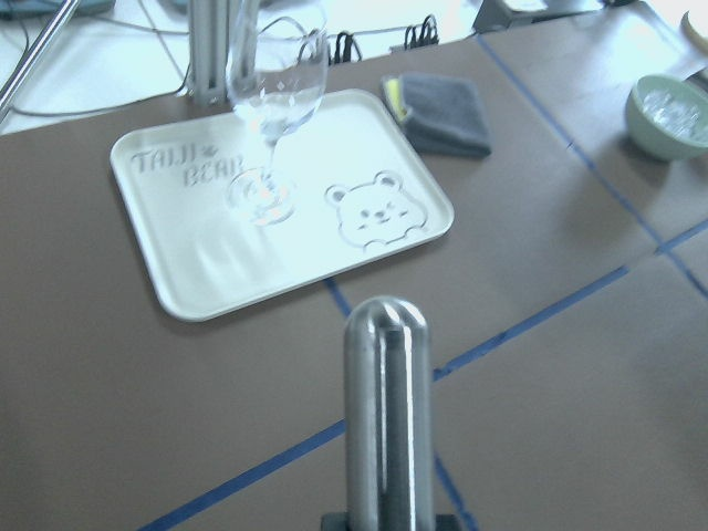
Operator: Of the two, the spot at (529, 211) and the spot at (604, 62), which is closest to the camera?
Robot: spot at (529, 211)
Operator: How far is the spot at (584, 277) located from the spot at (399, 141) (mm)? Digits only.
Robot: 263
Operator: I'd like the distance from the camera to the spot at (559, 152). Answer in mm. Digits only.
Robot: 685
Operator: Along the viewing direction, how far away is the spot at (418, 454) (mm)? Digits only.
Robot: 102
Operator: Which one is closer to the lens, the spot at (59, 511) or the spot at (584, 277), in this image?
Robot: spot at (59, 511)
